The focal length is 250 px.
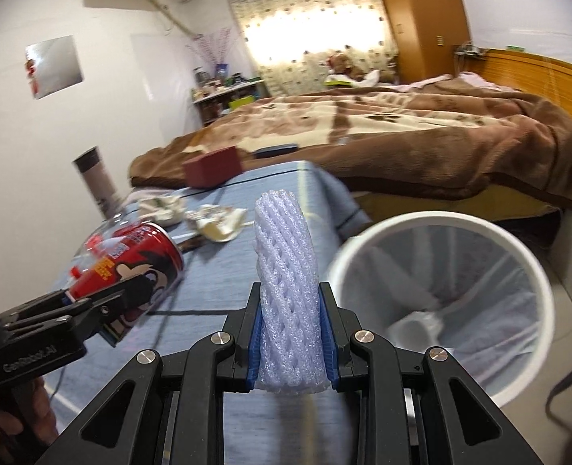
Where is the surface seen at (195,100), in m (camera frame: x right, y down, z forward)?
(-0.929, -1.341, 2.147)

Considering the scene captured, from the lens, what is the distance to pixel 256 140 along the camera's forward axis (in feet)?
2.918

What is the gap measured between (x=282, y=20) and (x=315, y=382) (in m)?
2.852

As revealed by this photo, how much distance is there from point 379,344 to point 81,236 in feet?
4.903

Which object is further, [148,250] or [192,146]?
[192,146]

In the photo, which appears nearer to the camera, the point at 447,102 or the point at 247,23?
the point at 447,102

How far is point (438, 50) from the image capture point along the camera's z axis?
49.23 inches

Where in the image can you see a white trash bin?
(534, 260)

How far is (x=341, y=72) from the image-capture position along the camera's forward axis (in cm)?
206.1

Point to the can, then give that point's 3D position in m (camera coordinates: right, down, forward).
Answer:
(132, 260), at (-0.099, 0.018, 0.138)

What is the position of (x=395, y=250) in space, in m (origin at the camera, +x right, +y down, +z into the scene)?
(0.136, 0.023, 0.286)

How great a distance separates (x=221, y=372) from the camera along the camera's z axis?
0.067 meters

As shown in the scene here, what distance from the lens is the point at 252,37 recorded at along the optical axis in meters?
1.971

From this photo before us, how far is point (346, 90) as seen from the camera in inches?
59.11

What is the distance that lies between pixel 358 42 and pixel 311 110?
173.2 cm

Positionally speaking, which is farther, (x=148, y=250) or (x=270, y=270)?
(x=148, y=250)

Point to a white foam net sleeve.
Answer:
(286,284)

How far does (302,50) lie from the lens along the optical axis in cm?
206.3

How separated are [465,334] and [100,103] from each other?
190.7cm

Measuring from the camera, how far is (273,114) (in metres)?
1.133
